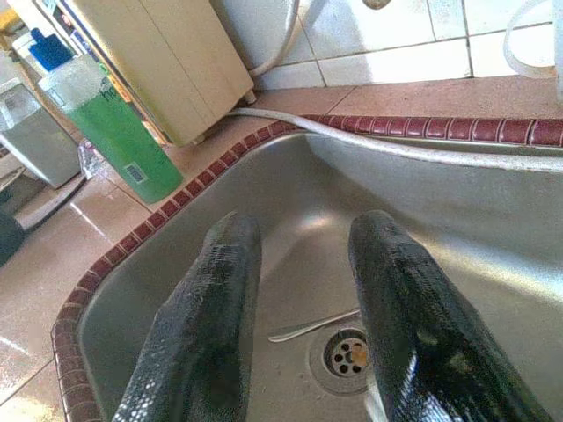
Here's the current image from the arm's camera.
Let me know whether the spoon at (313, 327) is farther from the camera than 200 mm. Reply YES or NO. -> YES
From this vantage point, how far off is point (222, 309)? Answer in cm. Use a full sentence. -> In camera coordinates, point (222, 309) has a depth of 6.2 cm.
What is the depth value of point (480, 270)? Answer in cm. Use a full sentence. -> In camera coordinates, point (480, 270) has a depth of 34.1 cm.
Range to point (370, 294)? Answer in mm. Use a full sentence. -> From the viewpoint of this photo, point (370, 294) is 79 mm away.
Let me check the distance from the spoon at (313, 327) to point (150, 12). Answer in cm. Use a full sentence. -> A string stretched from the spoon at (313, 327) to point (150, 12) would measure 42.2 cm.
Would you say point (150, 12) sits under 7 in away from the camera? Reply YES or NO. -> NO
